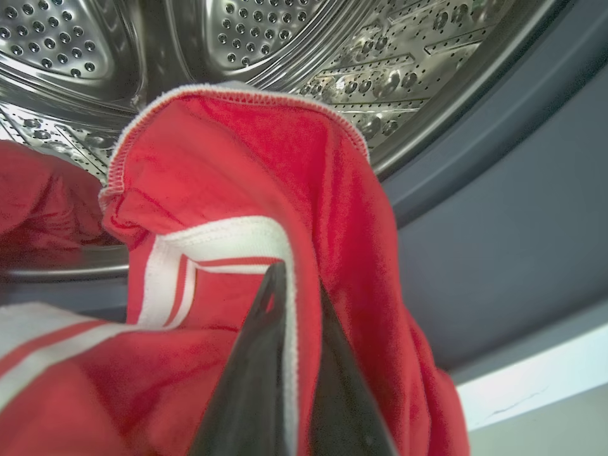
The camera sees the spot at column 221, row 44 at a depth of 0.317 m.
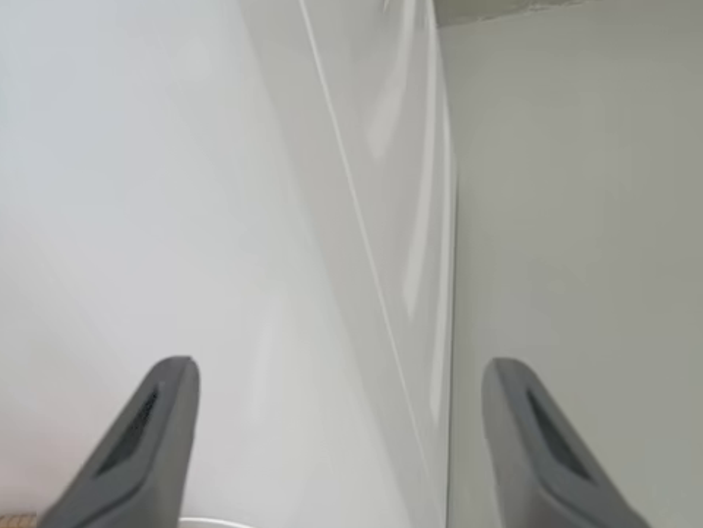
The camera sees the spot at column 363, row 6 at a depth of 0.299 m.
